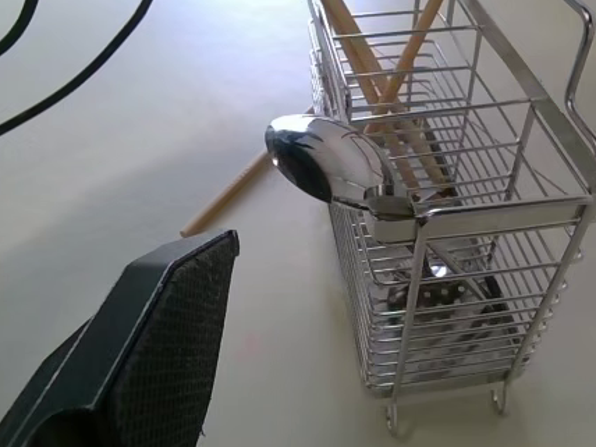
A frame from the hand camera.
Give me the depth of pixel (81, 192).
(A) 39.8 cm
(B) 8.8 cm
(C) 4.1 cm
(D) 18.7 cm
A
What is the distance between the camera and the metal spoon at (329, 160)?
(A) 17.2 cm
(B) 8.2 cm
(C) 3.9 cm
A
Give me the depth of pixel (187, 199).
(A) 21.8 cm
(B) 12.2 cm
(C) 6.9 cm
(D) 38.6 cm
D
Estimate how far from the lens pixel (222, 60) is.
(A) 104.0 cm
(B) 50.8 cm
B
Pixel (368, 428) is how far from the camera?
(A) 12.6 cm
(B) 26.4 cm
B
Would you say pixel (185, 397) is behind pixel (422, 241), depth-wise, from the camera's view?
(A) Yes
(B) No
B
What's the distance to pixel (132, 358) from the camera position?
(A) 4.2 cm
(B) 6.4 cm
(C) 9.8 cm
B
